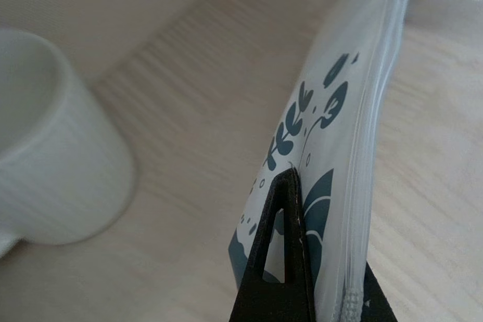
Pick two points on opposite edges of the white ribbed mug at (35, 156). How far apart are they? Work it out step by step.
True span ≈ 11.5 cm
Opposite edges: (35, 35), (35, 242)
Span in pixels = 242 - 35 = 207 px
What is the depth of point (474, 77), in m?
0.282
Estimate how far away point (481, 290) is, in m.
0.210
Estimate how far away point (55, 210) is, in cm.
18.6
